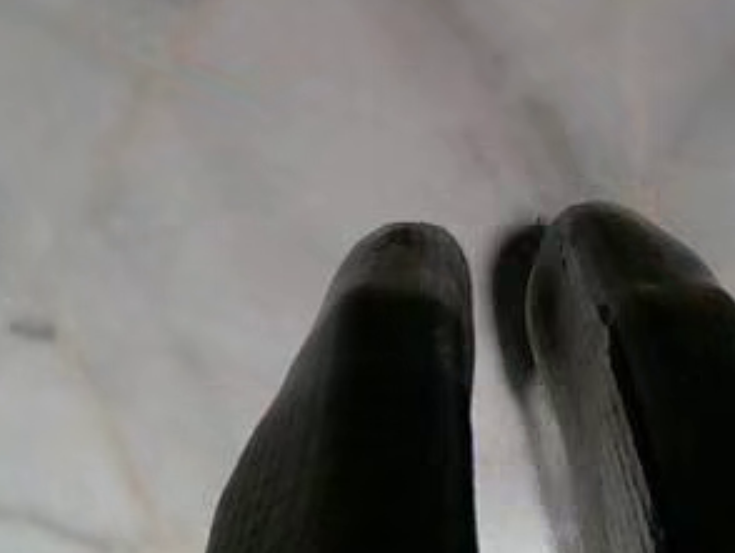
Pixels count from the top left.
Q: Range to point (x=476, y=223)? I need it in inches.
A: Around 26 in.
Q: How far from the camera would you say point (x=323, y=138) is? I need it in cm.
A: Around 67 cm.
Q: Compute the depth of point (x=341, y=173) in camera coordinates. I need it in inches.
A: Around 26 in.
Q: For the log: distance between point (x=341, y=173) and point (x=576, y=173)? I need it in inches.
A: Around 6 in.
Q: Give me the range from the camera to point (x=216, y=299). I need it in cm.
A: Around 68 cm.
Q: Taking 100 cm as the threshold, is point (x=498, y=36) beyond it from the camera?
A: No.
